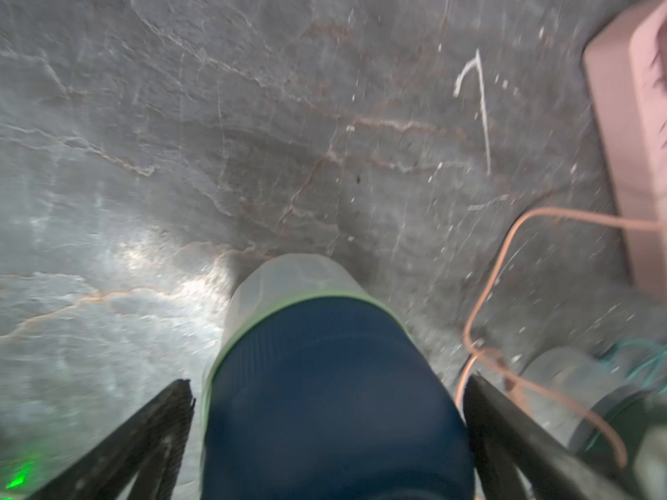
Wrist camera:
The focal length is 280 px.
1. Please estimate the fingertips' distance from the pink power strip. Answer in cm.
about 25.0cm
